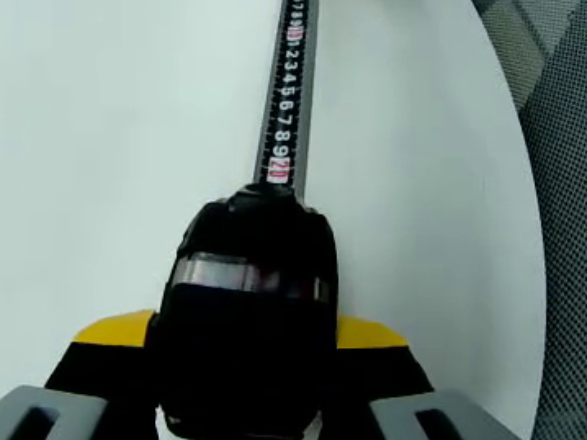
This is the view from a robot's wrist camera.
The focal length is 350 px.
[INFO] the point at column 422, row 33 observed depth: 23.1 centimeters
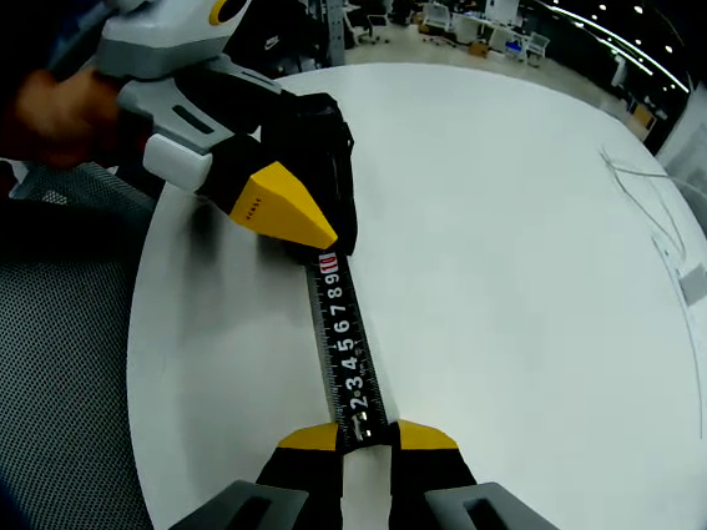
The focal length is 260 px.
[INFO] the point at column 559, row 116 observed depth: 30.3 centimeters
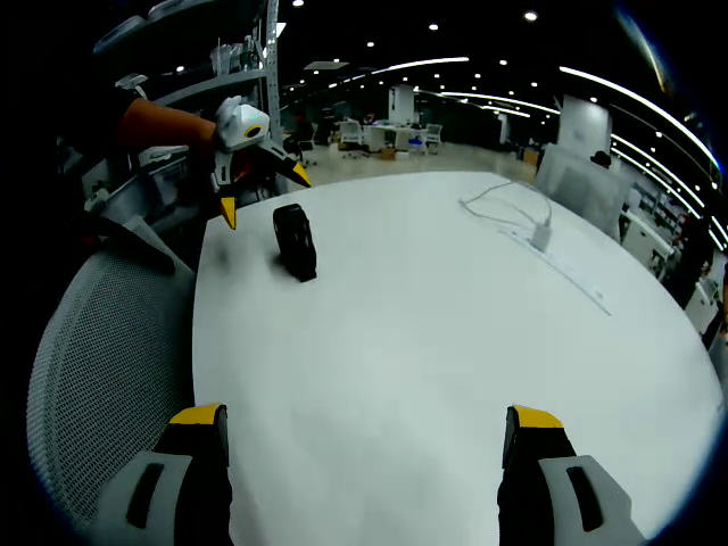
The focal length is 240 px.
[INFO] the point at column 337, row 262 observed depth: 35.2 centimeters
